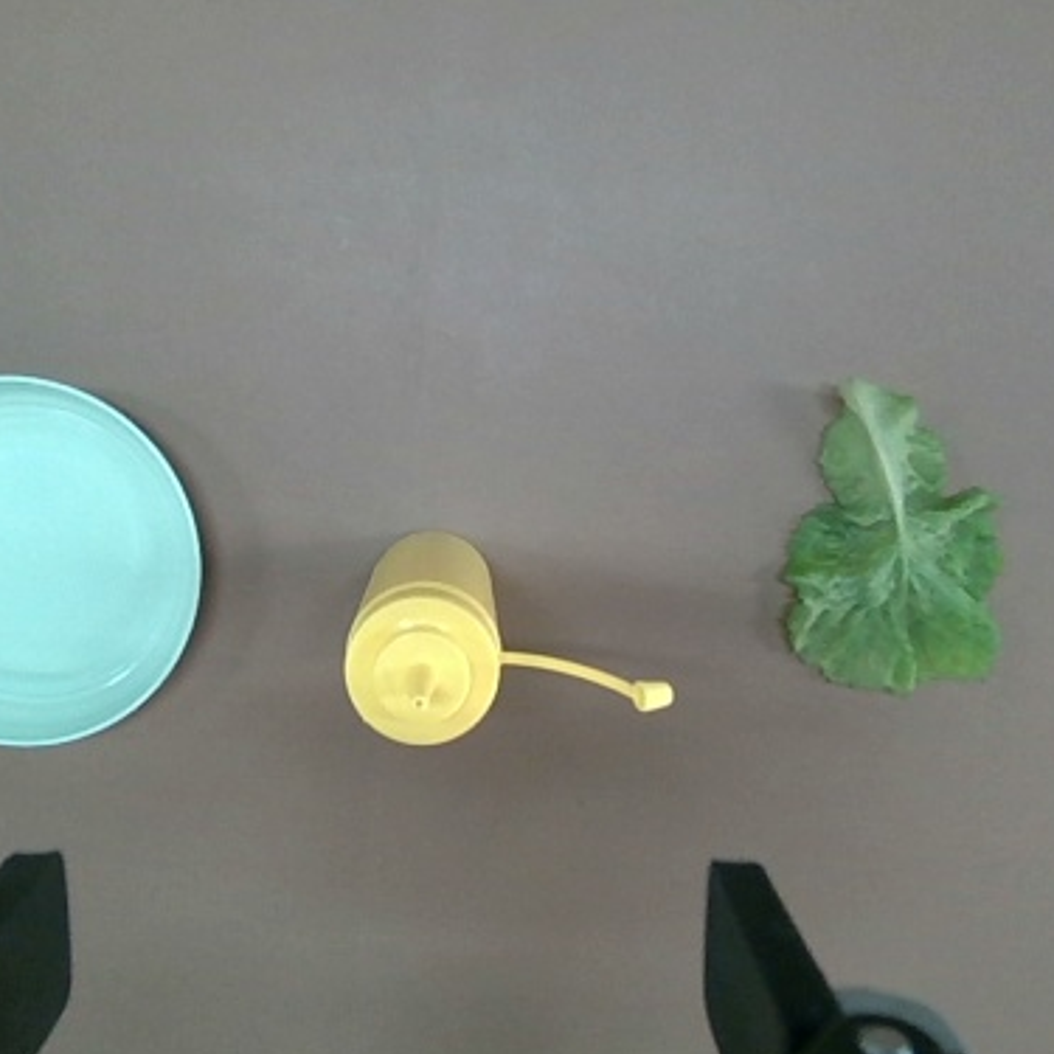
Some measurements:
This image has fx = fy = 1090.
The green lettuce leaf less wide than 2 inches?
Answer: No.
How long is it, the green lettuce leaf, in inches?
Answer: 6.2 inches.
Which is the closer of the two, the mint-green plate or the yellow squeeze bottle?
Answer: The yellow squeeze bottle.
